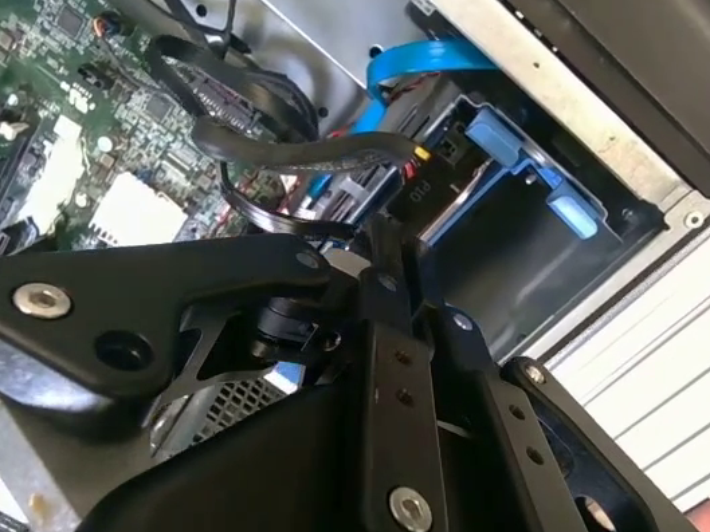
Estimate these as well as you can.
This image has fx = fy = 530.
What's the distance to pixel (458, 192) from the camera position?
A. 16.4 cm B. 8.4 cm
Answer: A. 16.4 cm
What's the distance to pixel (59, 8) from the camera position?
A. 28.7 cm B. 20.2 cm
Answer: A. 28.7 cm
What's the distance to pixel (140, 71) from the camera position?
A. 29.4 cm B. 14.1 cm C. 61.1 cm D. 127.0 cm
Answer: A. 29.4 cm
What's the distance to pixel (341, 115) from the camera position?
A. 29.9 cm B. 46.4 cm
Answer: A. 29.9 cm
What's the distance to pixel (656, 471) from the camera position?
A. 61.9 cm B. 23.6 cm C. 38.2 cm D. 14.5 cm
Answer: C. 38.2 cm
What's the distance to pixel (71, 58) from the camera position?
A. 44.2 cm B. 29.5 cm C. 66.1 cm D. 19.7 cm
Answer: B. 29.5 cm
